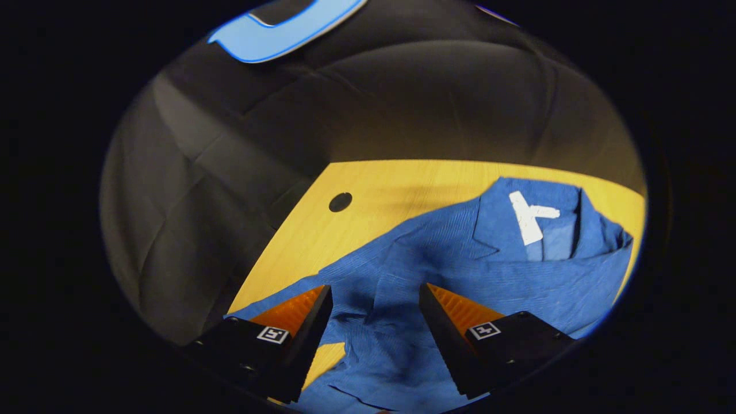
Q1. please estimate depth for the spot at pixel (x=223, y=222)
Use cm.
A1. 53.8

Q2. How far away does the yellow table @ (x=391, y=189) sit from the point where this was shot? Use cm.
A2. 33.2

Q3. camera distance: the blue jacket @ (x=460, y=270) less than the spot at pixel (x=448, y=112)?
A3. Yes.

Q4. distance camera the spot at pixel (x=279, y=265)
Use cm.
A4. 30.4

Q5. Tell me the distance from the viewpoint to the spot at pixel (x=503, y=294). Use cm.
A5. 14.4

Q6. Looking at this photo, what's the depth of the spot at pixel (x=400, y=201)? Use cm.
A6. 30.4

